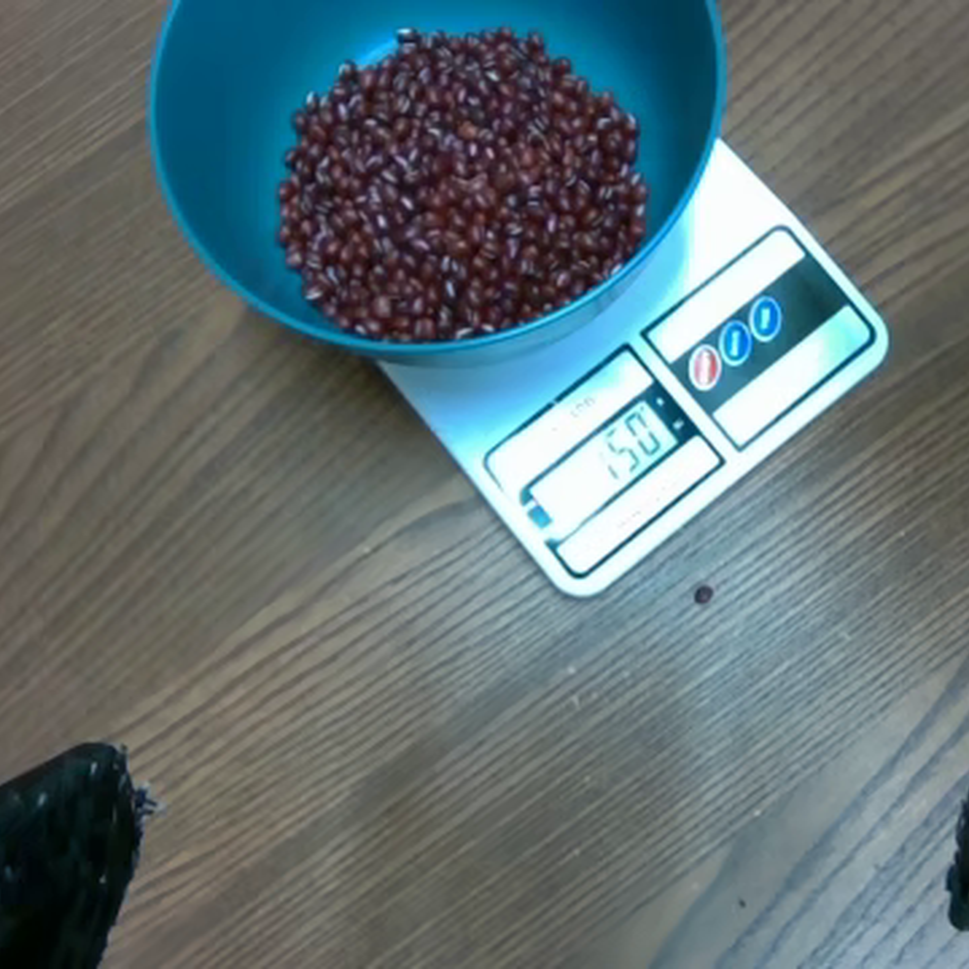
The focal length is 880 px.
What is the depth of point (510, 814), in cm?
30.3
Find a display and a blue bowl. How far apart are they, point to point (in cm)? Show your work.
Display: at (633, 442), depth ≈ 31.0 cm
Blue bowl: at (251, 52), depth ≈ 28.9 cm
Gap across the image ≈ 18.2 cm
Depth gap = 31.0 - 28.9 = 2.1 cm
Total distance = √(gap across the image² + depth gap²) = √(18.2² + 2.1²) = 18.3 cm
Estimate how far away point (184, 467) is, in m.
0.335
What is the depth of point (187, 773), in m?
0.312
